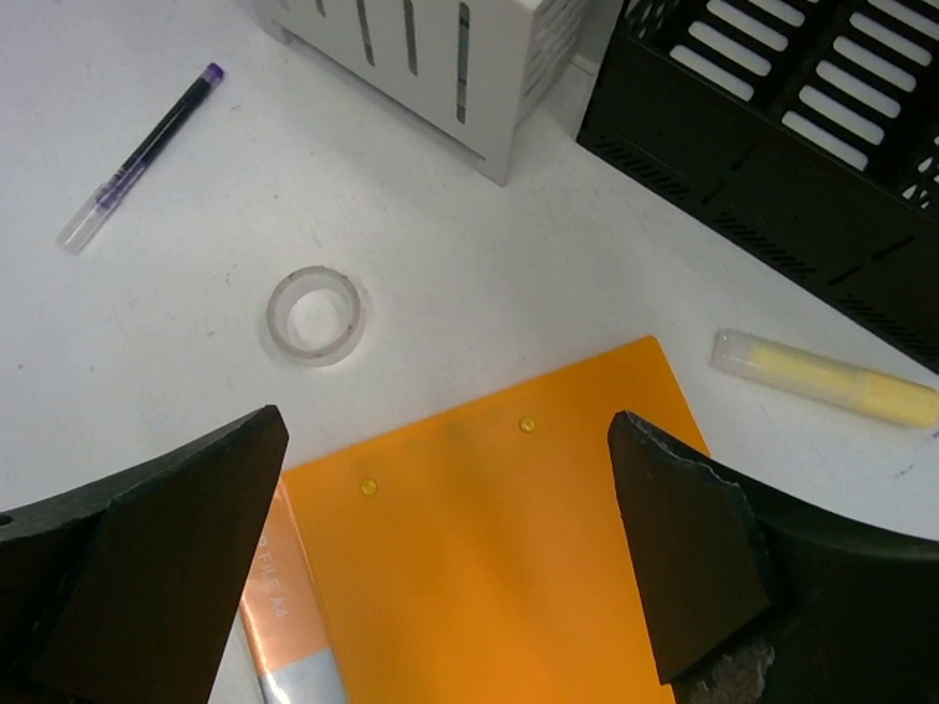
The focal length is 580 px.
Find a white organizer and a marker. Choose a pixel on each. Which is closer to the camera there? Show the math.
White organizer: at (471, 65), depth ≈ 26.7 cm
Marker: at (103, 204), depth ≈ 32.6 cm
Comparison: 26.7 < 32.6
Answer: white organizer
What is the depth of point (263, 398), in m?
0.31
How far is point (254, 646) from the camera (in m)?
0.27
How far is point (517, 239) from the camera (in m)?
0.34
